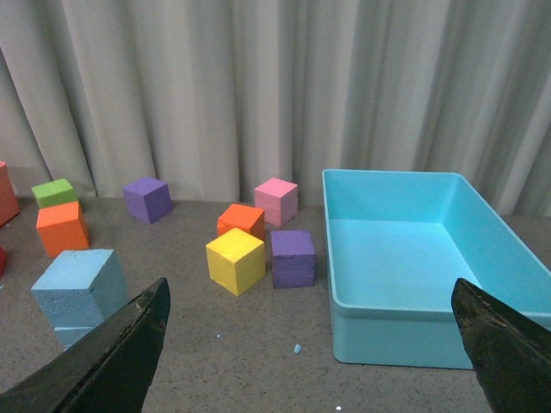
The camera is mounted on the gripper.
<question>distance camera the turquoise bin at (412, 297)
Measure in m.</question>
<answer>0.472</answer>
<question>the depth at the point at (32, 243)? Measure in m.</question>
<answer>0.596</answer>
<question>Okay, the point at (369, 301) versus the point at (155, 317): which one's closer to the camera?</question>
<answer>point at (155, 317)</answer>
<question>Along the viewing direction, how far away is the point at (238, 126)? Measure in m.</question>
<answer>0.672</answer>
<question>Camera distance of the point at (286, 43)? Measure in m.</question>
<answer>0.563</answer>
